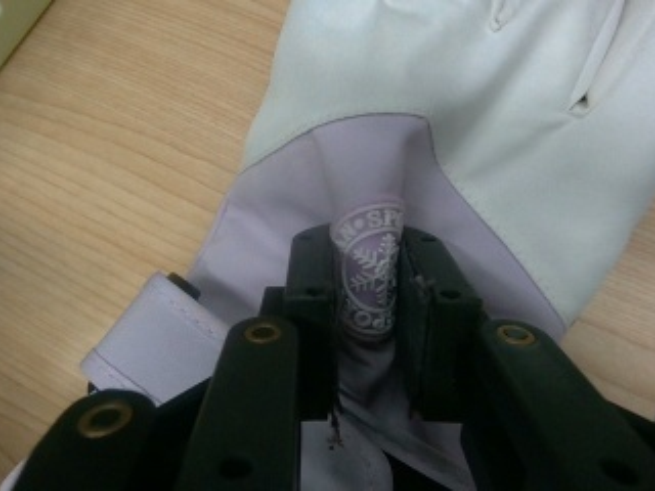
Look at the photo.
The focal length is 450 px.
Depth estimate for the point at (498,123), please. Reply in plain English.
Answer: About 104 millimetres from the camera.
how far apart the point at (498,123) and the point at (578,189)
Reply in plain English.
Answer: The distance is about 25 millimetres.
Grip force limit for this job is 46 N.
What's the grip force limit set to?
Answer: 46 N
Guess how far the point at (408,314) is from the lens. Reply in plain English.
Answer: Estimated at 85 millimetres.
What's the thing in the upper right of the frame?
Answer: It's pale whitish fabric with stitched seams, part of what looks like a glove.
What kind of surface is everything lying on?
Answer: It's a light surface with a wood-grain finish.
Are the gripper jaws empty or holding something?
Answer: Holding pinched fabric
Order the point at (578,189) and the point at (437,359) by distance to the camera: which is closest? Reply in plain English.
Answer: Closer: the point at (437,359)
